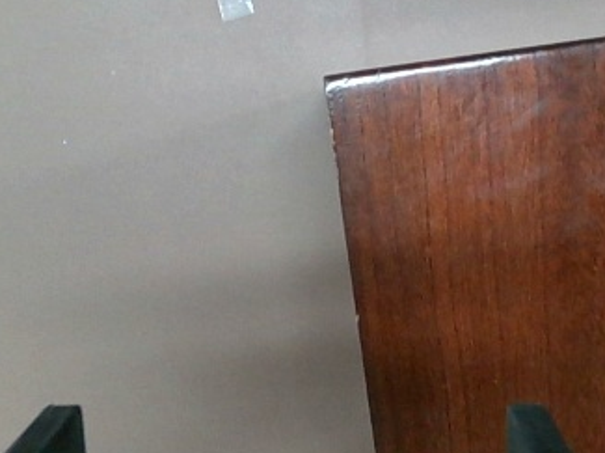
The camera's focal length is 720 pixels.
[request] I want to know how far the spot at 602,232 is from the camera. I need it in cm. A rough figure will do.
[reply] 33 centimeters, roughly.
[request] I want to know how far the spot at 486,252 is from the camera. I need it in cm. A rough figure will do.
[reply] 34 centimeters, roughly.
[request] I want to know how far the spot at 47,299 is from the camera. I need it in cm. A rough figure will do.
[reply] 57 centimeters, roughly.
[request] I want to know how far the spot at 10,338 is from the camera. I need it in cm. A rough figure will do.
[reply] 57 centimeters, roughly.
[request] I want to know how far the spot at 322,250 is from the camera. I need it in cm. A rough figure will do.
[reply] 55 centimeters, roughly.
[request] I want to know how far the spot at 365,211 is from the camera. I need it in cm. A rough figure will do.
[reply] 33 centimeters, roughly.
